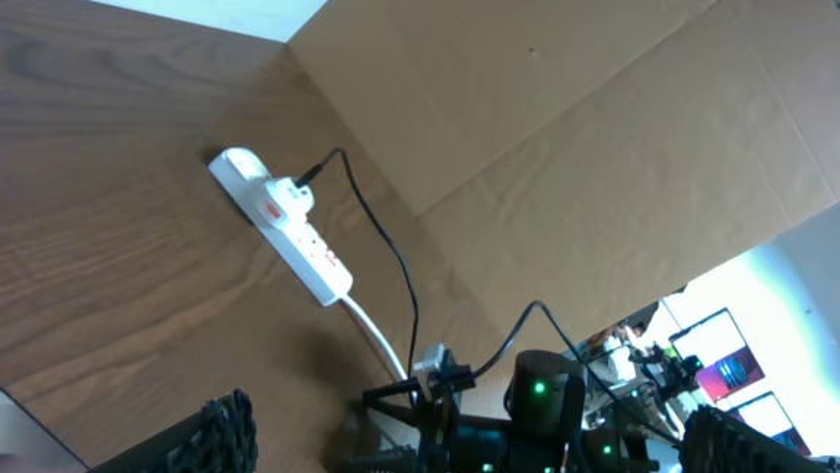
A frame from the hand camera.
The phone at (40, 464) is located 0.29 meters from the end effector's fingertips.
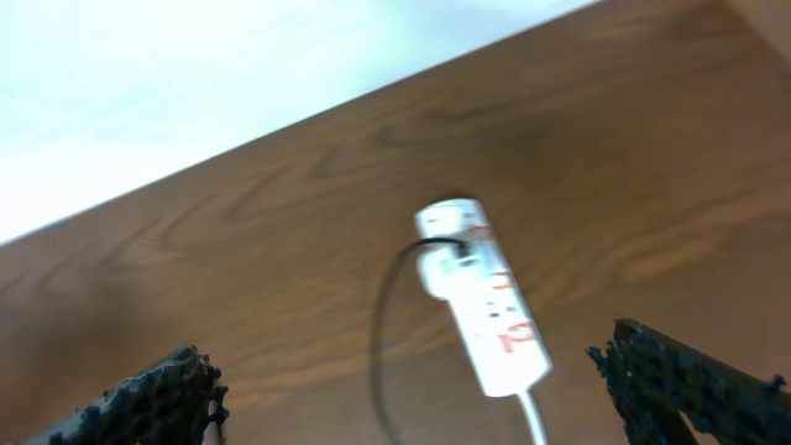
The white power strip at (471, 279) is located 0.30 meters from the end effector's fingertips.
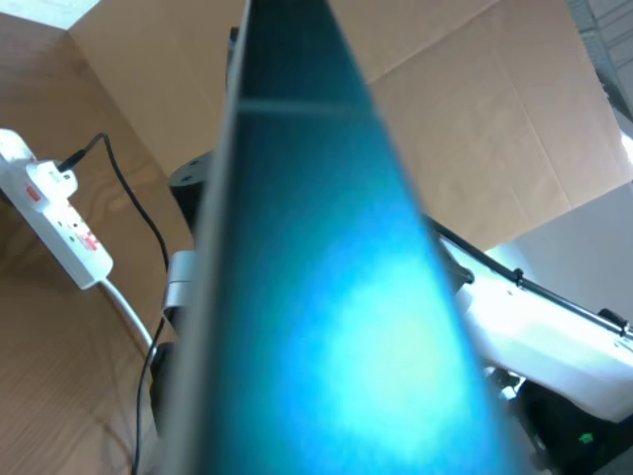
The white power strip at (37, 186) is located 0.45 meters from the end effector's fingertips.
